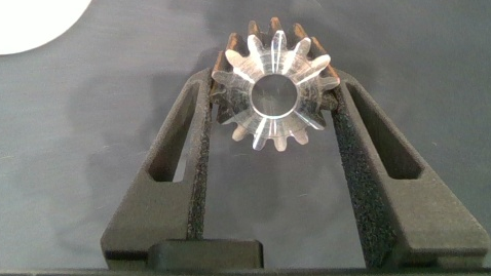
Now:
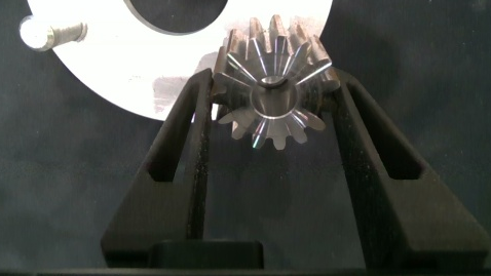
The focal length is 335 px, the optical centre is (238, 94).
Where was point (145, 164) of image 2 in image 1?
on the gripper
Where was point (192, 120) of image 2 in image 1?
on the gripper
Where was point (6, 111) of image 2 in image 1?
out of view
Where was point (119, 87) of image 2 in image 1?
out of view
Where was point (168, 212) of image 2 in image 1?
on the gripper
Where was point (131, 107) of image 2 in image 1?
out of view
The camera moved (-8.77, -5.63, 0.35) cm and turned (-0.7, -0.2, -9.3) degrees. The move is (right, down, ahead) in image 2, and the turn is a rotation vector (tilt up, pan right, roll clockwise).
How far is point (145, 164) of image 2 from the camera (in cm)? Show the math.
Same point in image 1: it moves with the camera, so can't triangulate
Estimated depth ~ 8.0 cm
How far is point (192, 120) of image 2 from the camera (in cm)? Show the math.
Same point in image 1: it moves with the camera, so can't triangulate
Estimated depth ~ 10.0 cm
